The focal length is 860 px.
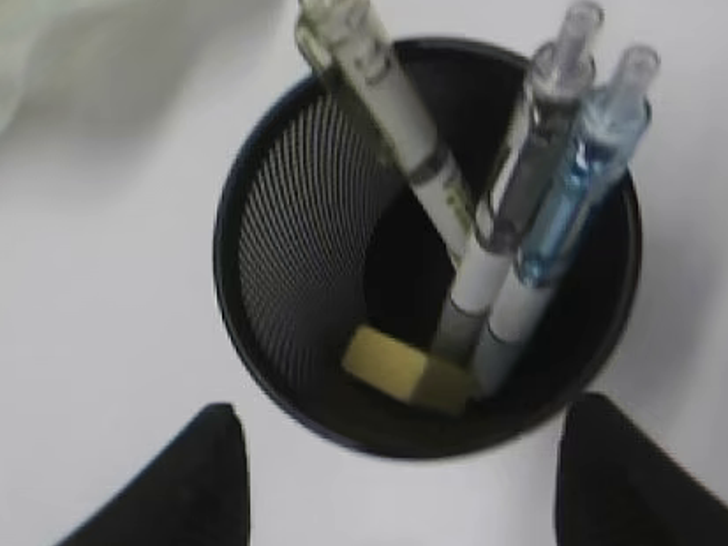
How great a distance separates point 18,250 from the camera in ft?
0.993

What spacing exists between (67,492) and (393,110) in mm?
192

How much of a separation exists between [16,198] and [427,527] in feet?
0.581

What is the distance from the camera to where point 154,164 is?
28.9cm

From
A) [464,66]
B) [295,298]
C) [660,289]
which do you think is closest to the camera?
[464,66]

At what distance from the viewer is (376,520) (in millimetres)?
259

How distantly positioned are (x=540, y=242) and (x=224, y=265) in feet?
0.208

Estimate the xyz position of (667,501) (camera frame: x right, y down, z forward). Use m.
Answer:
(0.031, 0.024, 0.088)

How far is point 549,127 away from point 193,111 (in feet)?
0.546

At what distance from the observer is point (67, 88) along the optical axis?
301 millimetres

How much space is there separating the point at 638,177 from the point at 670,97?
24 mm

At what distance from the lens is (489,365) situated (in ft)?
0.686

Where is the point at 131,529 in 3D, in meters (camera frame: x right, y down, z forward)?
(-0.023, 0.025, 0.086)

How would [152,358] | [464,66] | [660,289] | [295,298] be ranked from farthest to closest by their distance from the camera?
[152,358], [660,289], [295,298], [464,66]

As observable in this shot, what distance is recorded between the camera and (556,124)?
0.477 ft

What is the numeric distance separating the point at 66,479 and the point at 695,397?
201 mm

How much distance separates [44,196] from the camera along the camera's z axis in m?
0.301

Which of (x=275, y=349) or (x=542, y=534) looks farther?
(x=542, y=534)

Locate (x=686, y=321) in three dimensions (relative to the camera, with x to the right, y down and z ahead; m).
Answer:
(0.090, 0.013, 0.236)

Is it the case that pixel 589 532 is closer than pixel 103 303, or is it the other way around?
pixel 589 532

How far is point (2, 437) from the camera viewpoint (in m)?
0.301

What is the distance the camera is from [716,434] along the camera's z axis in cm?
23.2
